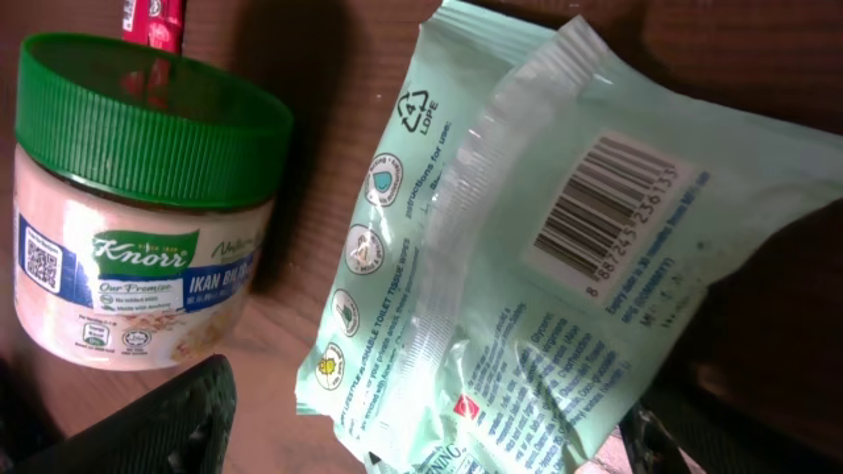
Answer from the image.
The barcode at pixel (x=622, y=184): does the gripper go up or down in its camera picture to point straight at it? up
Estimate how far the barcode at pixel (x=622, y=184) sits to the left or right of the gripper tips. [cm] right 3.5
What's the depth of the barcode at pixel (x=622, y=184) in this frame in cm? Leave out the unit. 7.2
